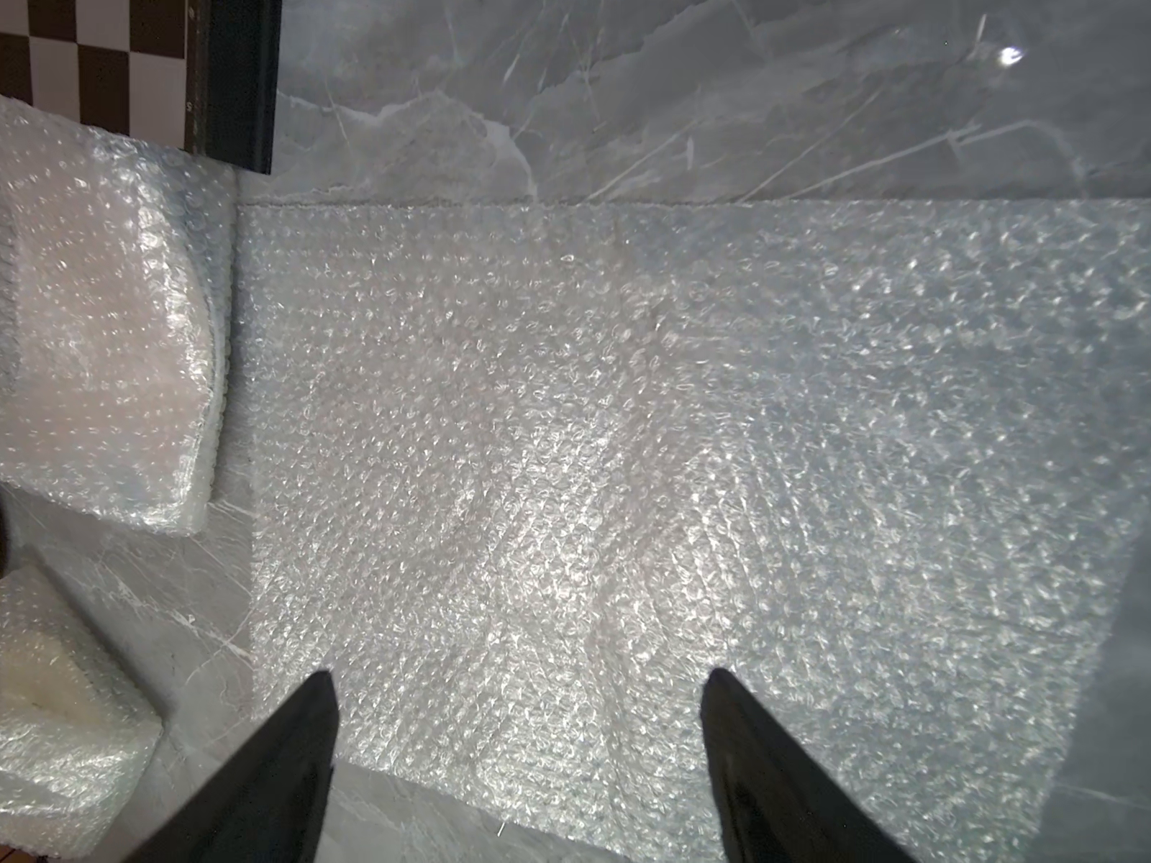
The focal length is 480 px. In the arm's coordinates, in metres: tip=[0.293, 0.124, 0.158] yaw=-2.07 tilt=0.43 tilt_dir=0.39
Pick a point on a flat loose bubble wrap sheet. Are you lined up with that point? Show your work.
Flat loose bubble wrap sheet: at (665, 448)
Spot straight below the gripper: (627, 475)
Error right in the picture ≈ 0.017 m
Error up in the picture ≈ 0.014 m
Picture right, in the arm's axes = (cos(yaw), sin(yaw)) = (cos(-2.07), sin(-2.07)) = (-0.479, -0.878)
Picture up, in the arm's axes = (-sin(yaw), cos(yaw)) = (0.878, -0.479)
Move = error right * picture right + error up * picture up = 0.017 * (-0.479, -0.878) + 0.014 * (0.878, -0.479) = (0.004, -0.022) m
New position = tip + move = (0.293, 0.124) + (0.004, -0.022) = (0.297, 0.102) m
Length of the move = sqrt(0.004^2 + (-0.022)^2) = 0.022 m
Lined up (within 0.02 m)? 0.022 >= 0.02, so no
